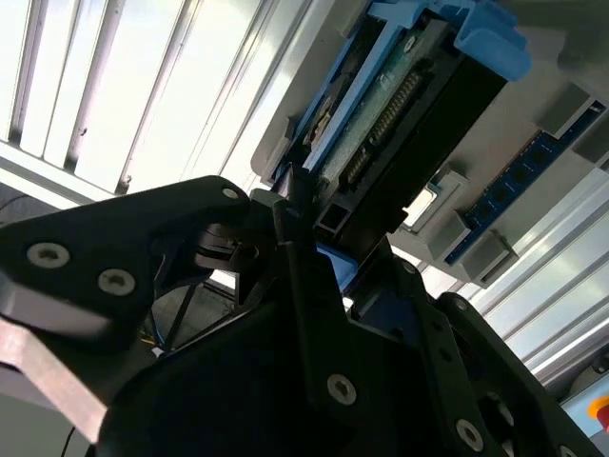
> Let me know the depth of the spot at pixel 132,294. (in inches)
Roughly 2.6 in.
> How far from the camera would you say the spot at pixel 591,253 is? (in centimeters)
Roughly 30.3 cm.
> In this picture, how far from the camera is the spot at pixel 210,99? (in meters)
Roughly 0.252 m.
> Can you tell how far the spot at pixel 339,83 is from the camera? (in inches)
Roughly 6.8 in.
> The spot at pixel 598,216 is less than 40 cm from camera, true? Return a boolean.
True
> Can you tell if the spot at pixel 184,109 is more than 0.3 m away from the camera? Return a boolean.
False
